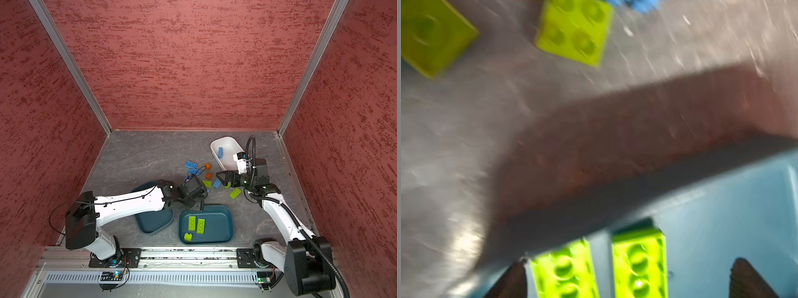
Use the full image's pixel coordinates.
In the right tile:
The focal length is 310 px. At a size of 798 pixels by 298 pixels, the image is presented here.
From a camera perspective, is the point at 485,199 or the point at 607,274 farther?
the point at 607,274

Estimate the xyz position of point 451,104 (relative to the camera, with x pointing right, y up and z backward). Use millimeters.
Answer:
(-78, 23, -172)

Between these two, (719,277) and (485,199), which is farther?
(719,277)

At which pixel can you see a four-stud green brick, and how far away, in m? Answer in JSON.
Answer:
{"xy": [575, 25], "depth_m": 0.153}

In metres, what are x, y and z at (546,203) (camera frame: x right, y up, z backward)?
(-0.030, -0.029, -0.194)

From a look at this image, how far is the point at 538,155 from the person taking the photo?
186mm

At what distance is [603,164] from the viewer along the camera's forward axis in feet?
0.64

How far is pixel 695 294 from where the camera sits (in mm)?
224

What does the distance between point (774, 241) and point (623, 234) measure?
0.12 meters

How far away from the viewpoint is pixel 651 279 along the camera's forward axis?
8.03 inches

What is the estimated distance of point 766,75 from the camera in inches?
7.83

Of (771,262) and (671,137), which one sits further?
(771,262)

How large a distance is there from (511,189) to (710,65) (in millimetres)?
141

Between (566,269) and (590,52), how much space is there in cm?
11.6

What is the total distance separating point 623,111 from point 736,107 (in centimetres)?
7.9

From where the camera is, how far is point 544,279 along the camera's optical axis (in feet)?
0.62

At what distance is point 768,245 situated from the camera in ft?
0.74

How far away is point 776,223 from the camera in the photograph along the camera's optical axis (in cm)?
22.3
